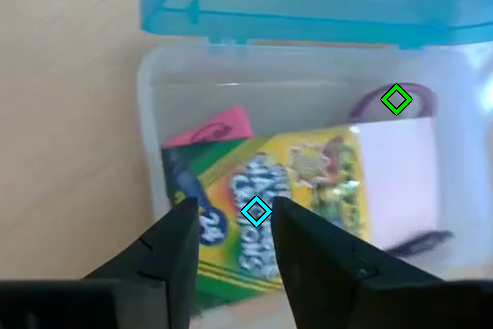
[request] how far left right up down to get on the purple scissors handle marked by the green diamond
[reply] Right: 12.6 centimeters / up: 1.4 centimeters.
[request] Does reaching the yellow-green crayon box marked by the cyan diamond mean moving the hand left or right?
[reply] Right.
